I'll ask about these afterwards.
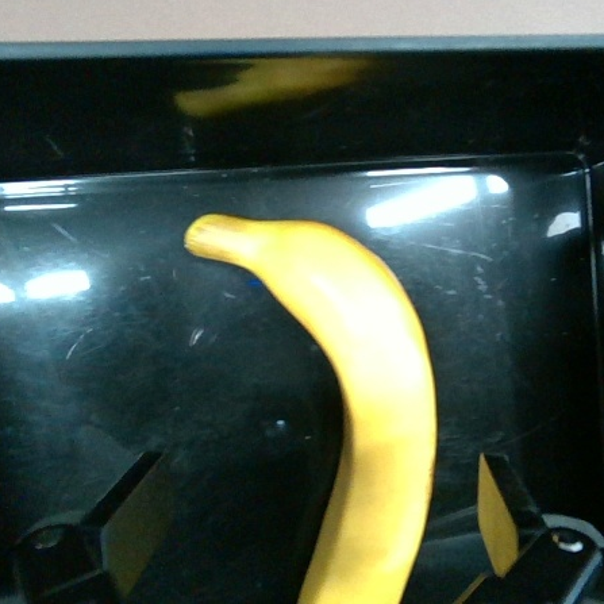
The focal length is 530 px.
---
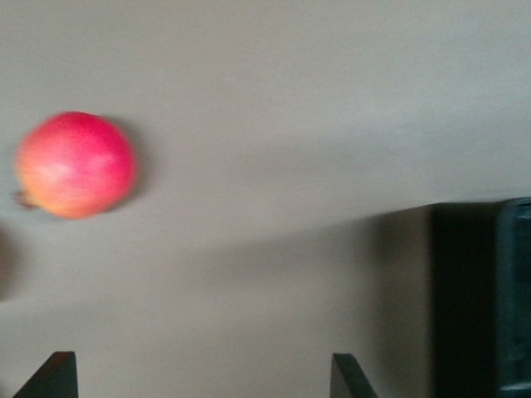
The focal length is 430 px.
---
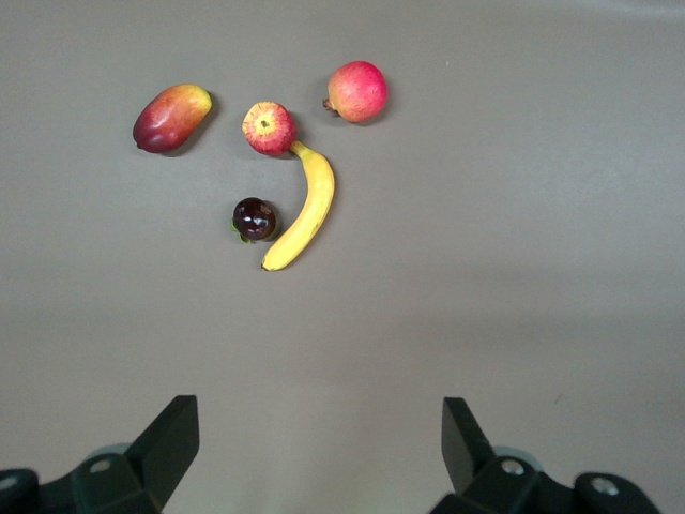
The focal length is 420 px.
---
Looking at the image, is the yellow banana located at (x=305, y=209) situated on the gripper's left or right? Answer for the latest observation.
Left.
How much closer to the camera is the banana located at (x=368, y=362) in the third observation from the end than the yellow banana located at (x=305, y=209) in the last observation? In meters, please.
0.398 metres.
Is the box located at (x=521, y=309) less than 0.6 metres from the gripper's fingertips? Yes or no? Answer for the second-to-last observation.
Yes.
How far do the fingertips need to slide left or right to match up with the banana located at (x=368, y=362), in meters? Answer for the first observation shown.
0.014 metres to the right.
